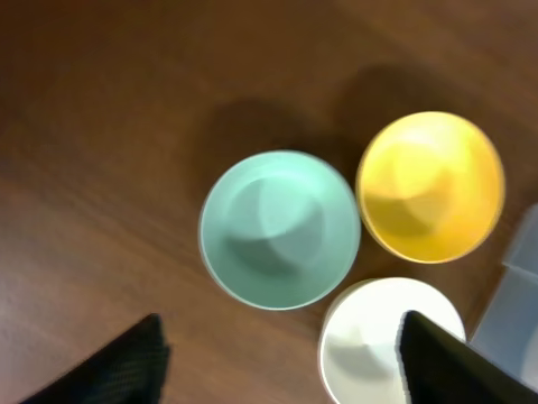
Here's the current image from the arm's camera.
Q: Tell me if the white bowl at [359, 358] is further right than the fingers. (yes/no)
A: Yes
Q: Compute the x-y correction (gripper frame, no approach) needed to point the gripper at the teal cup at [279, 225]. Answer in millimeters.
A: It's 6 mm left and 86 mm down.
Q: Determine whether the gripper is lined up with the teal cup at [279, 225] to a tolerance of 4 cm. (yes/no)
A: No
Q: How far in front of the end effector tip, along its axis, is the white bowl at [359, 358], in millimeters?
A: Estimated 162 mm.
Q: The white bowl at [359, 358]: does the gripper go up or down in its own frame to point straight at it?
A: Go down.
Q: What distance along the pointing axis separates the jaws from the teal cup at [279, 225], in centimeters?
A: The teal cup at [279, 225]: 20.8 cm.
